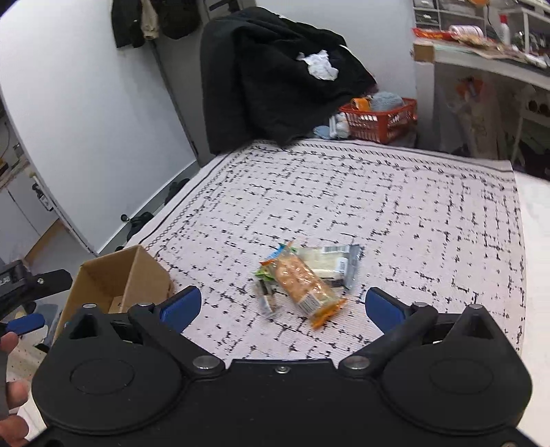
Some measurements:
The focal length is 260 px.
Operator: Given the surface at (455,140) and the surface at (111,93), return the one farther from the camera.
Robot: Looks like the surface at (111,93).
Operator: Given the surface at (233,91) and the surface at (245,275), return the one farther from the camera.
Robot: Looks like the surface at (233,91).
Operator: Given the surface at (299,52) and the surface at (314,308), return the one farther from the camera.
Robot: Looks like the surface at (299,52).
Operator: Along the viewing direction, how far away is the surface at (136,322)? I need it in cm.
Robot: Roughly 7.1 cm.
